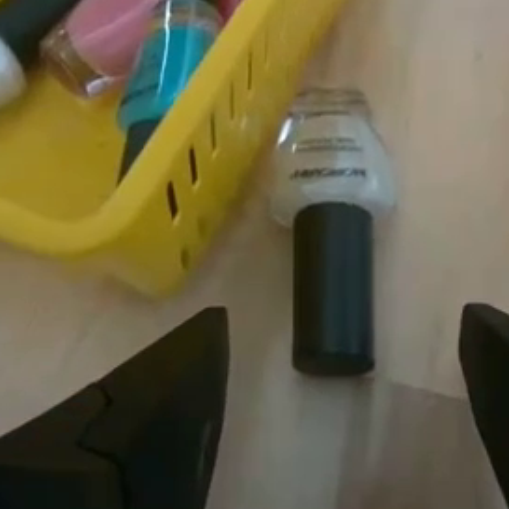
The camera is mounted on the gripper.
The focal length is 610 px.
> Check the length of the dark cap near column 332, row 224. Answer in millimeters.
34mm
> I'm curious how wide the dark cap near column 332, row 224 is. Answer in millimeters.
16mm
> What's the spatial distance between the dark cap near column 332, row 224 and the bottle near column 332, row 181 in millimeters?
10mm
